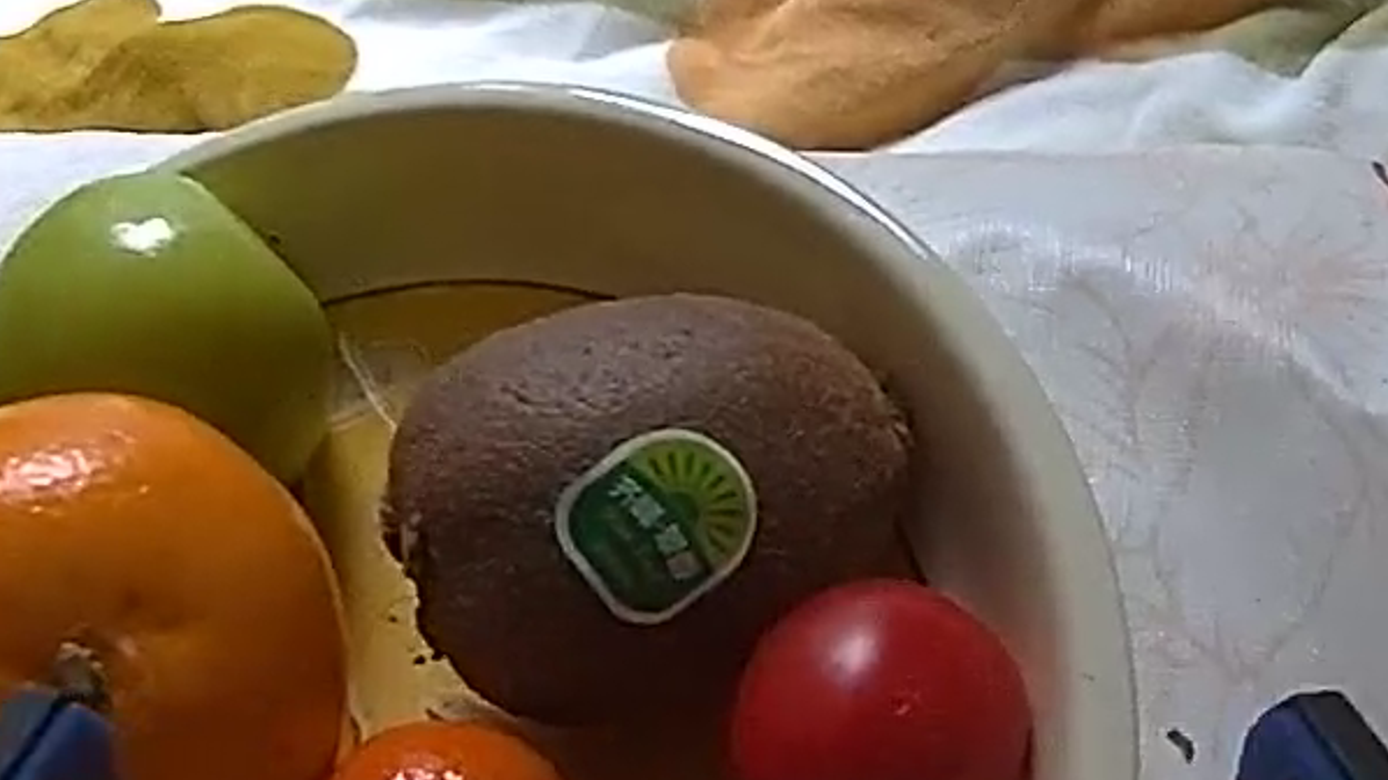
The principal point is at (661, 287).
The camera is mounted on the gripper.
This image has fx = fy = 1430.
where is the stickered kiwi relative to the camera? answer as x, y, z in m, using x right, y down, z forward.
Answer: [-0.002, 0.021, 0.151]
